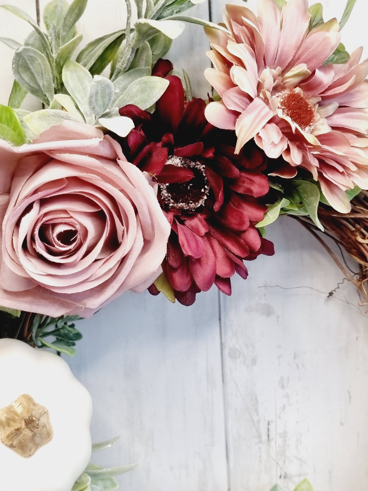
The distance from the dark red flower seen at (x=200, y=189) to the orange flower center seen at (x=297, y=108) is 5.5 cm.
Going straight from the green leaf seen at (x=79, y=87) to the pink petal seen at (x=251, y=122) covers 6.9 cm.
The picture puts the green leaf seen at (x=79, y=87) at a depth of 22.4 cm.
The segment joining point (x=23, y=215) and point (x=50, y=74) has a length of 6.1 cm.
